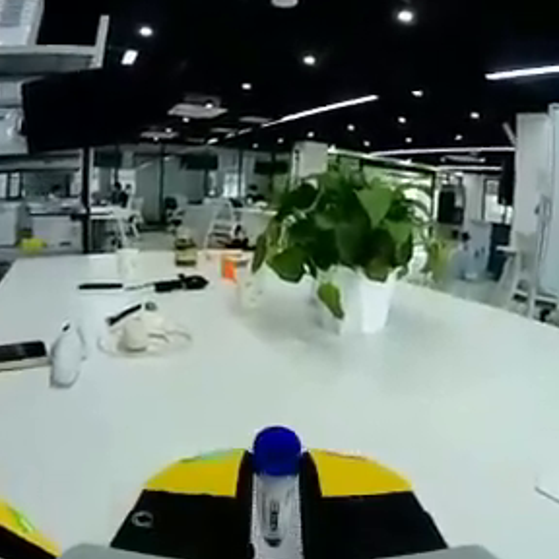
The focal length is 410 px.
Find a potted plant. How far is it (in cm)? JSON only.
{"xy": [346, 228], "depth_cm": 63.9}
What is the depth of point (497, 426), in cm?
41.2
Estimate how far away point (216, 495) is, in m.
0.079
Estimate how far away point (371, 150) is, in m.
4.838
